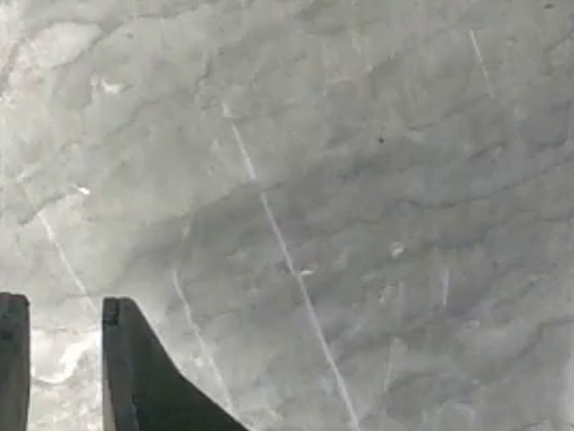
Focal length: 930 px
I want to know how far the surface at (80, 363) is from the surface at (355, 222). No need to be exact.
6 cm
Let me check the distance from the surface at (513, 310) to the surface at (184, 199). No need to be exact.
7 cm
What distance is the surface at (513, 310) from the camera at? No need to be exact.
19 cm
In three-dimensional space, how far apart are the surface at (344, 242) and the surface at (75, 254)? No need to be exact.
5 cm
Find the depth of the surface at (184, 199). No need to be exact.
18 cm
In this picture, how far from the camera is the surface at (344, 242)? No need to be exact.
19 cm
